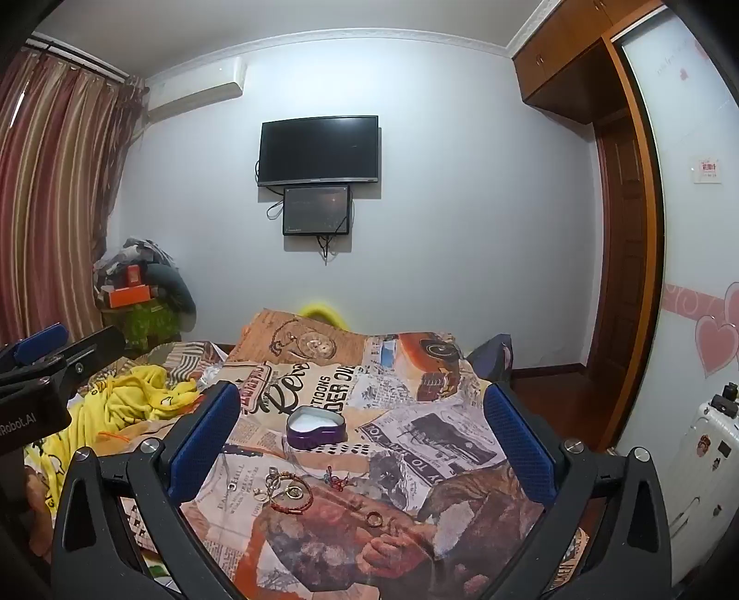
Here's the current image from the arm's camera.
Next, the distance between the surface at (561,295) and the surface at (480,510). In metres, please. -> about 1.98 m
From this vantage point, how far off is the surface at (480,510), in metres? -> about 0.26 m
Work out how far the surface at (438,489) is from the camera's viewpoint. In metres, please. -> about 0.30 m
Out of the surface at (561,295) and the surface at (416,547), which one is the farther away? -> the surface at (561,295)
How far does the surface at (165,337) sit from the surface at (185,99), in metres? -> about 1.73 m
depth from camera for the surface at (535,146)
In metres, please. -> about 1.49 m
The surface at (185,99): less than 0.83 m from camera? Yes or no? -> no
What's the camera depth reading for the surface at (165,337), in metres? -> about 1.57 m
